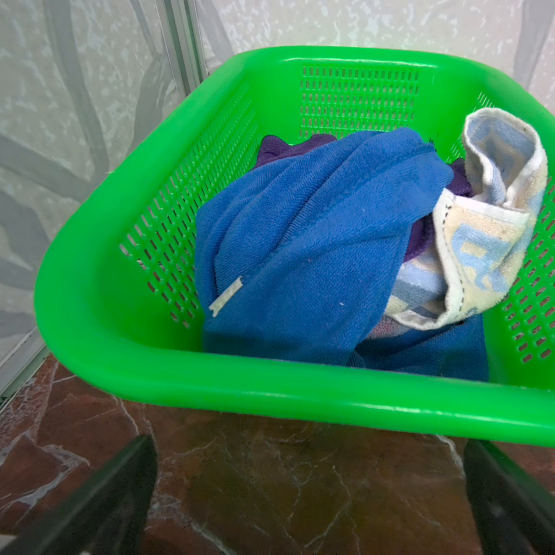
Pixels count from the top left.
the cream towel at (x=488, y=241) distance from fingertips = 15.5cm
left-right and up-down from the gripper axis to the blue towel at (x=300, y=250) = left 0.3cm / up 3.3cm
offset from gripper axis to the green basket at (x=348, y=399) = right 1.1cm / up 1.9cm
